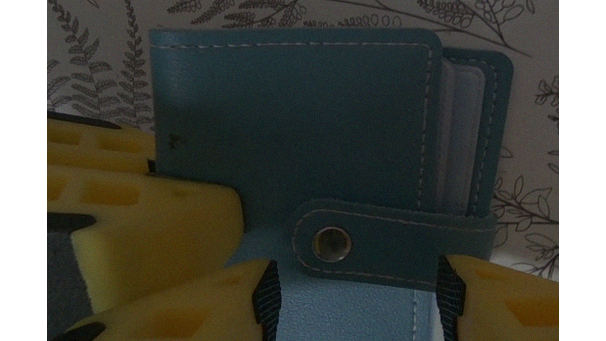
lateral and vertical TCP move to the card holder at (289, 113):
left 1.6 cm, up 3.4 cm
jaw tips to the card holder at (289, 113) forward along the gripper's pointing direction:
1.7 cm
